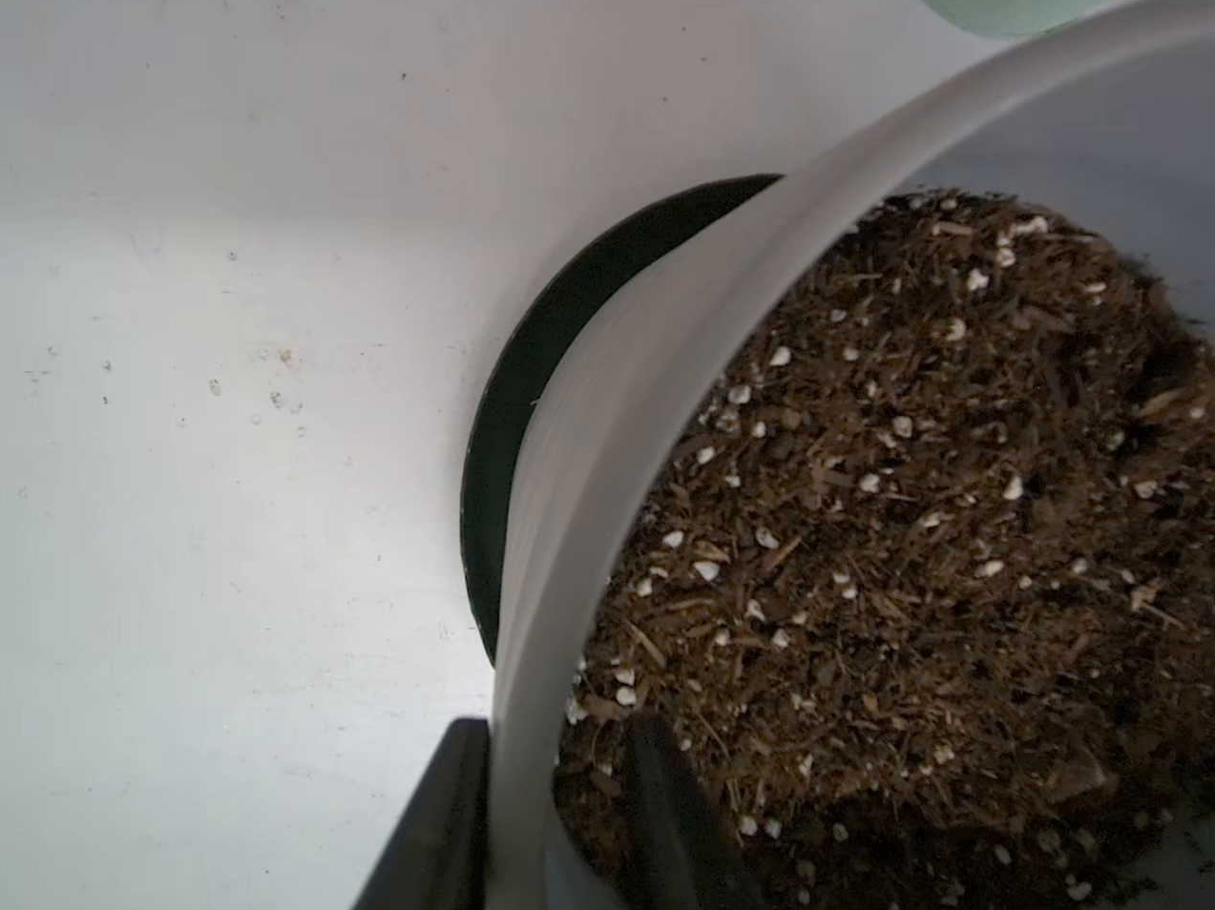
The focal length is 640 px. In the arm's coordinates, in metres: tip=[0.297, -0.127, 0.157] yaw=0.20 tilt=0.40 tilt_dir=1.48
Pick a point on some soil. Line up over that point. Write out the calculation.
Soil: pixel (932, 621)
Going straight down, the gripper lands at: (565, 748)
Gap right in the image ≈ 0.085 m
Gap up in the image ≈ -0.002 m
Image right, in the arm's axes = (cos(yaw), sin(yaw)) = (cos(0.20), sin(0.20)) = (0.980, 0.199)
Image up, in the arm's axes = (-sin(yaw), cos(yaw)) = (-0.199, 0.980)
Move = gap right × image right + gap up × image up = 0.085 × (0.980, 0.199) + (-0.002) × (-0.199, 0.980) = (0.084, 0.015) m
Goal = tip + move = (0.297, -0.127) + (0.084, 0.015) = (0.381, -0.112) m
Distance to move = √(0.084² + 0.015²) = 0.085 m
Already lined up (within 0.02 m)? 0.085 ≥ 0.02, so no
